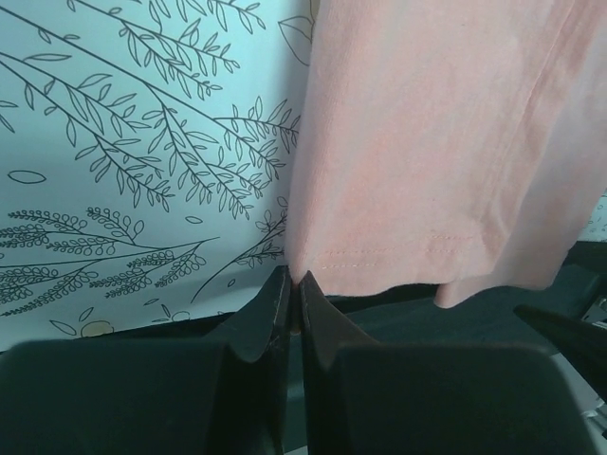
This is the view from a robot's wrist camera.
Which is further off, the spot at x=150, y=157 or the spot at x=276, y=325? Answer in a sentence.
Answer:
The spot at x=150, y=157 is the farther one.
As seen in the photo, which lies farther from the camera: the spot at x=391, y=304 or the spot at x=174, y=204? Answer in a sentence.
Answer:
The spot at x=391, y=304 lies farther out.
I need to know which is nearer the camera, the spot at x=472, y=382 or the spot at x=94, y=31. Answer in a sentence.
Answer:
That would be the spot at x=472, y=382.
Would the spot at x=244, y=191 be more than 9.9 in from the camera in this shot? Write 1 for yes and 0 for no.
Answer:
0
How much distance lies between the spot at x=472, y=382 and the spot at x=174, y=204, point to point? Tell me briefly.
Answer:
Close to 4.2 in.
The spot at x=244, y=191 to the spot at x=94, y=31, how far? Answer in a sentence.
Answer:
They're about 2.4 in apart.
